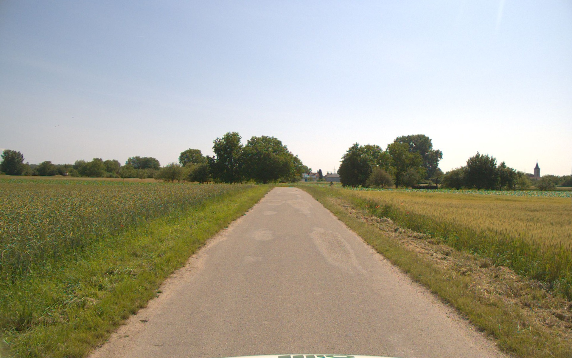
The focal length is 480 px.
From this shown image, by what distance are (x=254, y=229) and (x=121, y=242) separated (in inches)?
221

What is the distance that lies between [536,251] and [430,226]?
5.15 metres

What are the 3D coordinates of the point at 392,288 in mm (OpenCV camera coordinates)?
(1456, 1533, 6901)

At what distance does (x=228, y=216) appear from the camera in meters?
16.6

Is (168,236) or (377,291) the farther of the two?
(168,236)

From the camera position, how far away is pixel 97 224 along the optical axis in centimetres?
912

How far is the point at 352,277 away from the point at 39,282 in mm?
4435

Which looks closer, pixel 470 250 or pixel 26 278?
pixel 26 278

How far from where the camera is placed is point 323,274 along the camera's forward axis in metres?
7.64

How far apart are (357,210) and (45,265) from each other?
16.0 m

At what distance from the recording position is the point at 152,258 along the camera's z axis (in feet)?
28.0

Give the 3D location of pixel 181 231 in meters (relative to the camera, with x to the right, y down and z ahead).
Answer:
(-2.81, 1.36, 12.39)

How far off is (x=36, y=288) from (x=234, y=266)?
3.25 metres

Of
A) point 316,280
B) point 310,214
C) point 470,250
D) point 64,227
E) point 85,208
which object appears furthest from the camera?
point 310,214

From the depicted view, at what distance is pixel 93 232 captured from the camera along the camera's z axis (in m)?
8.85

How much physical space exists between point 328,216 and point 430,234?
286 inches

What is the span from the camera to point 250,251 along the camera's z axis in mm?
10011

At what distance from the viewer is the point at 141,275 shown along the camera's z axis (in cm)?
687

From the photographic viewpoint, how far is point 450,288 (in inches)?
253

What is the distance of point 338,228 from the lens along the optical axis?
14907 millimetres

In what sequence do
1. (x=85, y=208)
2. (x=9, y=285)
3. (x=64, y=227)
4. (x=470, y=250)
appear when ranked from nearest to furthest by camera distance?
1. (x=9, y=285)
2. (x=64, y=227)
3. (x=470, y=250)
4. (x=85, y=208)

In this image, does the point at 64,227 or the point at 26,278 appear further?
the point at 64,227

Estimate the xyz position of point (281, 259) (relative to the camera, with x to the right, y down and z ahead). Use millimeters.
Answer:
(-179, 1487, 8946)
